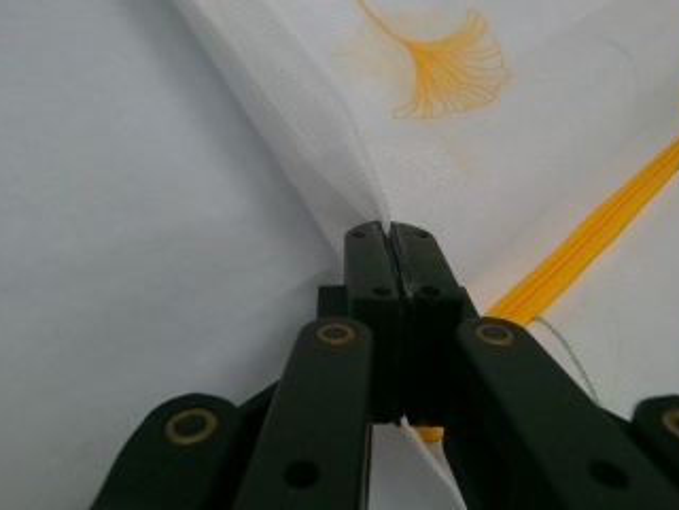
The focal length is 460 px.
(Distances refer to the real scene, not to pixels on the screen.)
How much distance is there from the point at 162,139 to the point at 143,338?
0.051m

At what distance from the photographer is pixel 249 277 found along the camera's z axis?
0.343 ft

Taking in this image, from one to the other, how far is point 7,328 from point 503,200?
0.469 ft

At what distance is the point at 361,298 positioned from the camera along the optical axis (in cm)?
8.1

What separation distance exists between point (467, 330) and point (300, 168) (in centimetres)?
5.9

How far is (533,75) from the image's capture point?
170mm

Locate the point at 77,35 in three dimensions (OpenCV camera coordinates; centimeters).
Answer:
(-6.4, -5.4, 11.2)

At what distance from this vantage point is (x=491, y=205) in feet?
0.490

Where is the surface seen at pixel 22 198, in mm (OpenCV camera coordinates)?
(-73, -13, 105)

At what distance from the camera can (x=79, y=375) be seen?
4.19 inches

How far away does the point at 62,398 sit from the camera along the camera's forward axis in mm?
105

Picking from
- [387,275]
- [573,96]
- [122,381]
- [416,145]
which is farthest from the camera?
[573,96]

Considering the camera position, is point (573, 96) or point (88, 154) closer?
point (88, 154)

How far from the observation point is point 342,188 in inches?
4.53

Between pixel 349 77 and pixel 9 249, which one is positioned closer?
pixel 9 249

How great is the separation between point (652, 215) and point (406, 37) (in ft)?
0.410

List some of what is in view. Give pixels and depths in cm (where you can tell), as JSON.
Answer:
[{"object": "mesh bag", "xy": [482, 117]}, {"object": "orange zipper", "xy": [622, 200], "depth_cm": 18.2}]

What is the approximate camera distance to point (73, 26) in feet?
0.368
